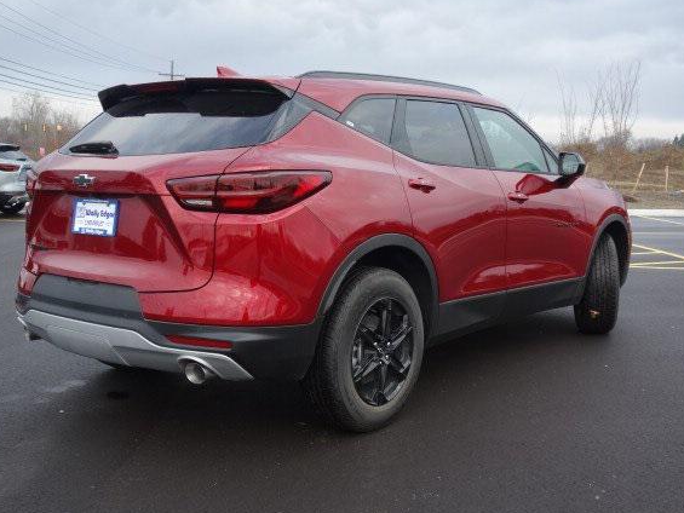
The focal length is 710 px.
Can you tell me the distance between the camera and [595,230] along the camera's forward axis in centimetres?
504

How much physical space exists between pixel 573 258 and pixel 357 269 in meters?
2.16

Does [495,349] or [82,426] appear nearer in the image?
[82,426]

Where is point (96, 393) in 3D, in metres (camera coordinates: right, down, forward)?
(-1.36, 0.76, 3.90)

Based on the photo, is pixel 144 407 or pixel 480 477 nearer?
pixel 480 477

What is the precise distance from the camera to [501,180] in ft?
13.8

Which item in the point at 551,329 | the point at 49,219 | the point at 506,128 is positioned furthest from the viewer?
the point at 551,329

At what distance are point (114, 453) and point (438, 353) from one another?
7.97ft

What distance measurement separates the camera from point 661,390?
13.5 ft

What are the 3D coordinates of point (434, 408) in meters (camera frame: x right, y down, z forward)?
(0.49, 0.81, 3.78)

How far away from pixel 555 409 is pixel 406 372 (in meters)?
0.87

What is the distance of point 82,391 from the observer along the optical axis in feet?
12.9

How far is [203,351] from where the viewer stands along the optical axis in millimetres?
2810

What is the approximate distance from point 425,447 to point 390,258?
3.03ft

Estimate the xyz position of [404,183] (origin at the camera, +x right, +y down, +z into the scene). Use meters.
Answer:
(0.31, -0.36, 3.44)

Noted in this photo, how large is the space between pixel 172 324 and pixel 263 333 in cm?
36

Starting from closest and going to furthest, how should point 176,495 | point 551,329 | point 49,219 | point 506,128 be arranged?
point 176,495
point 49,219
point 506,128
point 551,329

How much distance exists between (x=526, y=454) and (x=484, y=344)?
200 cm

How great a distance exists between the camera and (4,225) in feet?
45.0

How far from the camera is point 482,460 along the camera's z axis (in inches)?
123

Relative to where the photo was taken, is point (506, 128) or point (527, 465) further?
point (506, 128)

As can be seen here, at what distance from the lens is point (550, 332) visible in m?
5.55

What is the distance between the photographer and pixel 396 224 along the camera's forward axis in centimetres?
332
